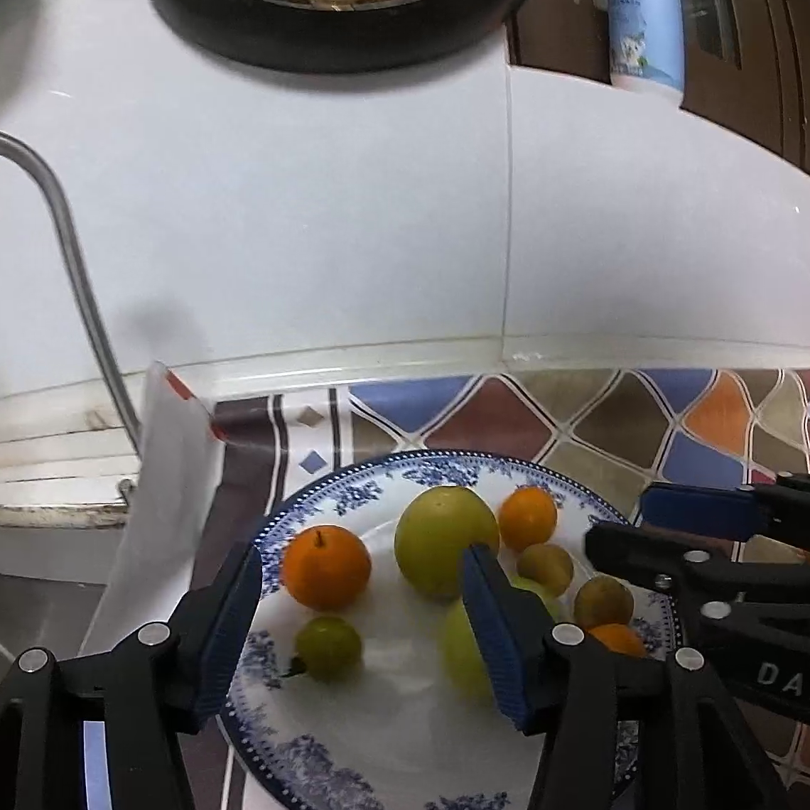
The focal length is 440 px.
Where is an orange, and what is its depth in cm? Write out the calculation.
Location: (327, 564)
Opposite edges: (298, 600), (353, 533)
Apparent span = sqrt((353 - 298)^2 + (600 - 533)^2) = 87 px
Physical span ≈ 3.9 cm
Depth = focal length * physical span / apparent span = 440 * 3.9 / 87 = 19.7 cm
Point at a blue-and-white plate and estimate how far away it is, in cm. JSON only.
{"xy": [394, 766], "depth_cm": 13.1}
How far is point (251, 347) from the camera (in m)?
0.285
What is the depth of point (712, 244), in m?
0.235
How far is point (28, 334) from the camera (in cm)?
26.0
